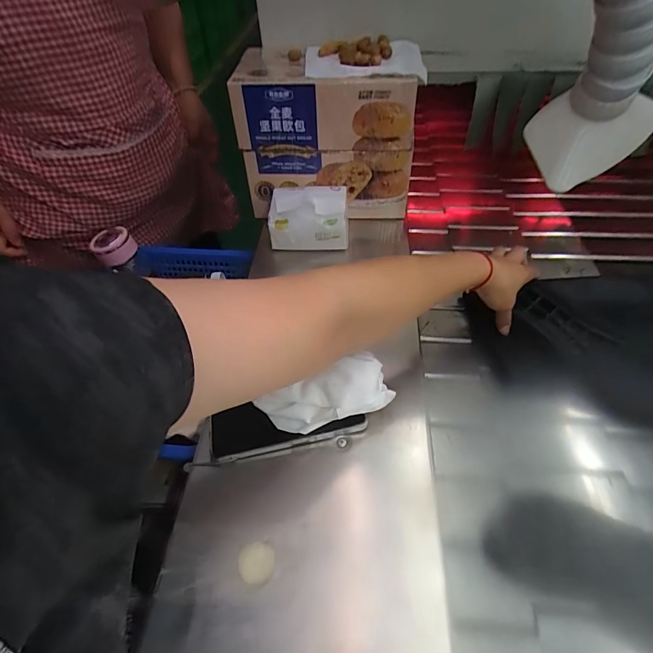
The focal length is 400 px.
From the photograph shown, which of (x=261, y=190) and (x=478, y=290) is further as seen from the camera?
(x=261, y=190)

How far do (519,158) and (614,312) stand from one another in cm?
44.8

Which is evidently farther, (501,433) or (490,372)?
(490,372)

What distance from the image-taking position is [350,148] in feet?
2.020

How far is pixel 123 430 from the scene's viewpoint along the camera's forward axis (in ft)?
0.658

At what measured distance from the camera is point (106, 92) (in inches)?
24.81

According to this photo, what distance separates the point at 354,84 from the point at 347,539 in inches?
22.25

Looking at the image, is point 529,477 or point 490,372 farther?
point 490,372

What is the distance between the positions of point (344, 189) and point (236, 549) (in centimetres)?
52.6

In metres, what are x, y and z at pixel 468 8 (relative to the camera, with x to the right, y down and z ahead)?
(0.207, -0.465, 0.587)

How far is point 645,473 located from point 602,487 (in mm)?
53

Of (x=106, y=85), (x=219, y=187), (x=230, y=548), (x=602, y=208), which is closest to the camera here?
(x=230, y=548)

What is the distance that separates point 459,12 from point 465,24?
0.139ft

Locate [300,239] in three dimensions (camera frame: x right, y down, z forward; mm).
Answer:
(-40, -136, 627)

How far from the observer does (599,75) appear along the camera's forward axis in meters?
0.515

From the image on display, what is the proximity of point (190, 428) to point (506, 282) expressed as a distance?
425 mm

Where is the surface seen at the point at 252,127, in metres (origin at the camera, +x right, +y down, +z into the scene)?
(-0.110, -0.297, 0.600)

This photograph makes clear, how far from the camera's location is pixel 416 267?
38.3 cm

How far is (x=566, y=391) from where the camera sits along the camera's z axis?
19.81 inches

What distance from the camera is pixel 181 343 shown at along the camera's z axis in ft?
0.741

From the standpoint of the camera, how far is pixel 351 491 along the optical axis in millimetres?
399

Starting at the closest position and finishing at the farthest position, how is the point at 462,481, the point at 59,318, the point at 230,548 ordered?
the point at 59,318, the point at 230,548, the point at 462,481

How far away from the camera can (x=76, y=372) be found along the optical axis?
178mm
